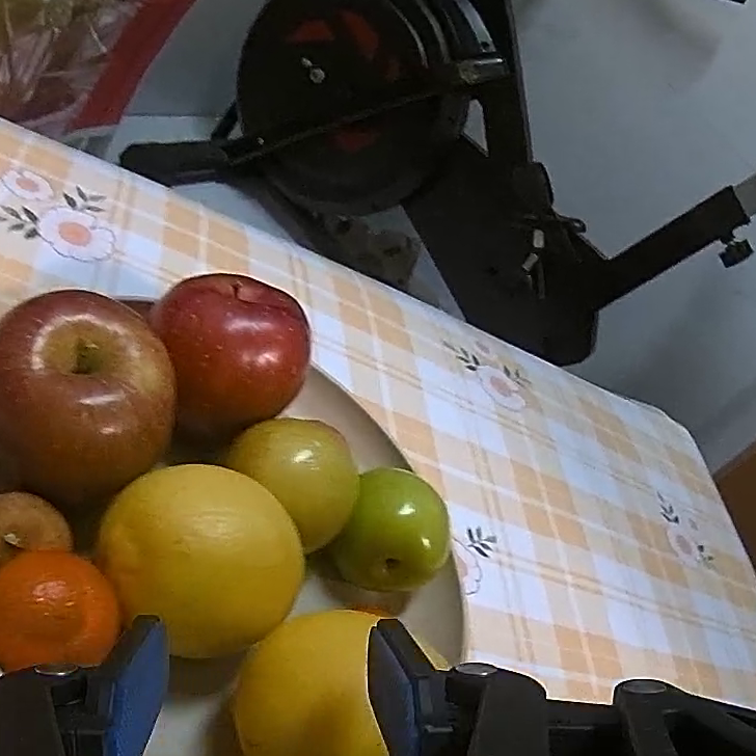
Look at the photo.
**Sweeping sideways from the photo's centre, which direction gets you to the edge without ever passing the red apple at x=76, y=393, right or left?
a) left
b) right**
b

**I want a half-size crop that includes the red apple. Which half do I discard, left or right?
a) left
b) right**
b

